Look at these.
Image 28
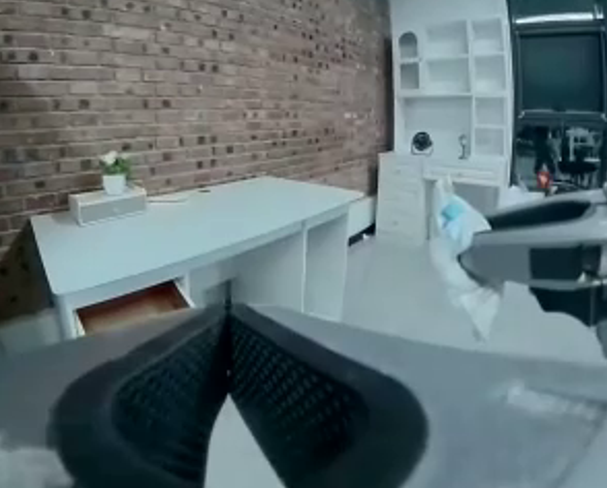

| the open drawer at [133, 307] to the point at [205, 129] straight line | 87 cm |
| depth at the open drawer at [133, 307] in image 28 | 81 cm |
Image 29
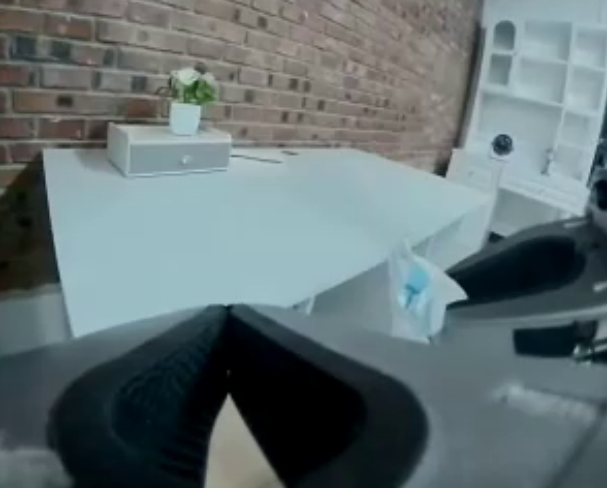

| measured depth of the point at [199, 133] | 61 cm |
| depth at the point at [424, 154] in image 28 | 249 cm |
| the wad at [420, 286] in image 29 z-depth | 18 cm |
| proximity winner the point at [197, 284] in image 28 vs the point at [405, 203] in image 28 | the point at [197, 284] in image 28 |
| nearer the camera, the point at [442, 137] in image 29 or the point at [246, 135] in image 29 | the point at [246, 135] in image 29 |
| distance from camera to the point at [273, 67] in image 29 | 86 cm |
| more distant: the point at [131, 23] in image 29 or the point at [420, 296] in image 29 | the point at [131, 23] in image 29 |
